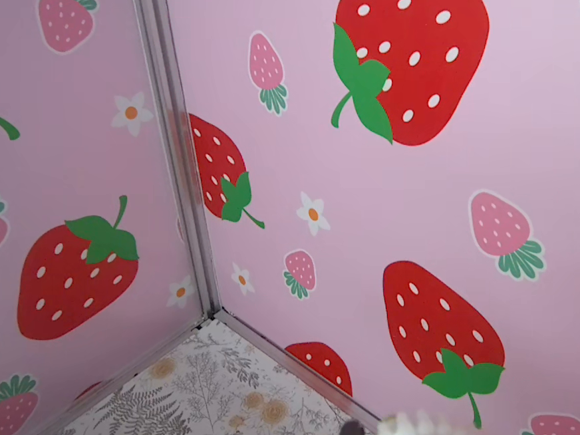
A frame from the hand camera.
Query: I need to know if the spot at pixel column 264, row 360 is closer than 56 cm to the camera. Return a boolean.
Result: False
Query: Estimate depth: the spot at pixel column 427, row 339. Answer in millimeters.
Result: Roughly 566 mm
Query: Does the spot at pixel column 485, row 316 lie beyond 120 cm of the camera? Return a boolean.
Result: False
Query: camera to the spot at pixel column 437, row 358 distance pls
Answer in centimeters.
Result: Roughly 56.5 cm
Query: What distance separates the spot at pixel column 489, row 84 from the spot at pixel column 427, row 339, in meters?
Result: Roughly 0.323 m
